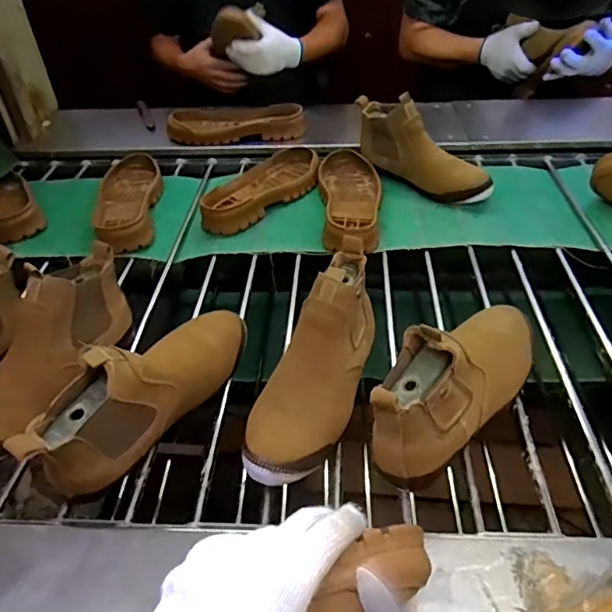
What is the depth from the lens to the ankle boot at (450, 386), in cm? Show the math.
Opposite edges: (520, 311), (371, 461)
Physical span parallel to the image plane ≈ 22.6 cm
Span in the image = sqrt((520 - 371)^2 + (461 - 311)^2) = 211 px
Focal length ≈ 520 px
Distance from the camera = focal length * physical span / span in the image = 520 * 22.6 / 211 = 55.7 cm
